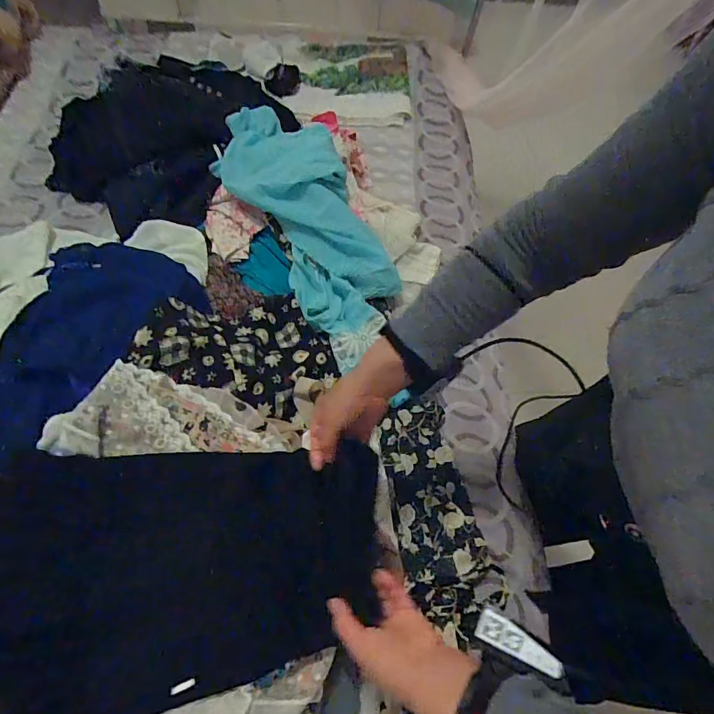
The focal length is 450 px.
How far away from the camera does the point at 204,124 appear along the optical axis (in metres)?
0.90

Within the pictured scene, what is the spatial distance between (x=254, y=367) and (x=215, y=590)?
11.87 inches

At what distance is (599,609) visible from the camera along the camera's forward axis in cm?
64.4

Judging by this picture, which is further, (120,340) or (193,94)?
(193,94)

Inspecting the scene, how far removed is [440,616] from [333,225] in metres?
0.66

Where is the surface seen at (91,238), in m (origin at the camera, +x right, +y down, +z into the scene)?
(-0.545, -0.243, 0.942)

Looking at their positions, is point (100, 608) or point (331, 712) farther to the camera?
point (331, 712)

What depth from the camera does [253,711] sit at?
0.50 metres

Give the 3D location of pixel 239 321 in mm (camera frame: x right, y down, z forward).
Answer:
(-203, -61, 787)

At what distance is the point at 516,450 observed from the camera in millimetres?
784

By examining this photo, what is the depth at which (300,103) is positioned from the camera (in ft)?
3.93

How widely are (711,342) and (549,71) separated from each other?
2.020ft

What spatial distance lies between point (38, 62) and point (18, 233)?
60.7cm

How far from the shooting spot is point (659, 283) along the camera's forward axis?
0.785 ft

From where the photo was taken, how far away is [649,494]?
0.765 feet

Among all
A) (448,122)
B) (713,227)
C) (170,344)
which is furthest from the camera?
(448,122)

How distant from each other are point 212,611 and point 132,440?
0.22m

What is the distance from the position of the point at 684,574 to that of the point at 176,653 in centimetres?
50.3

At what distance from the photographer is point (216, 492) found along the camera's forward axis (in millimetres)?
584

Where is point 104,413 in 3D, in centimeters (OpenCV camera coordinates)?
(-30.0, 6.6, 54.4)

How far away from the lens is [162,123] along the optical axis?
3.120ft

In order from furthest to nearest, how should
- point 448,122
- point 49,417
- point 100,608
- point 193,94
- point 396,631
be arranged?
point 448,122, point 193,94, point 49,417, point 100,608, point 396,631

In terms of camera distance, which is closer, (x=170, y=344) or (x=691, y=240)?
(x=691, y=240)
